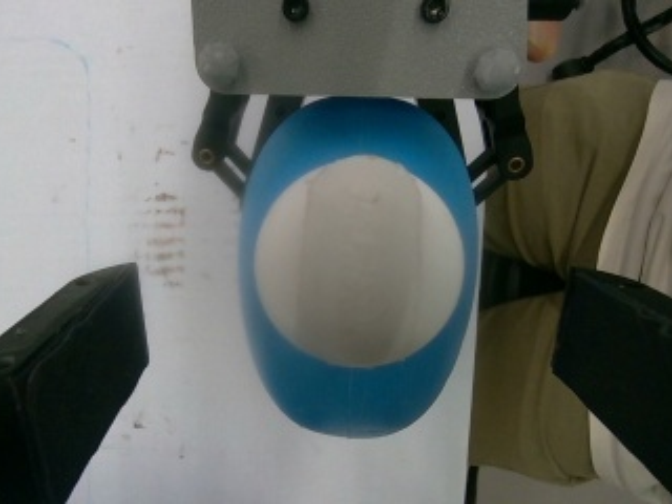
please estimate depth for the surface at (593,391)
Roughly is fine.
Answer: That's 4 inches.
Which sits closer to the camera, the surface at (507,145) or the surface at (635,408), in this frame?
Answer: I'd say the surface at (635,408).
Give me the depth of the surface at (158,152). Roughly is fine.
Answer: The depth is 13 inches.
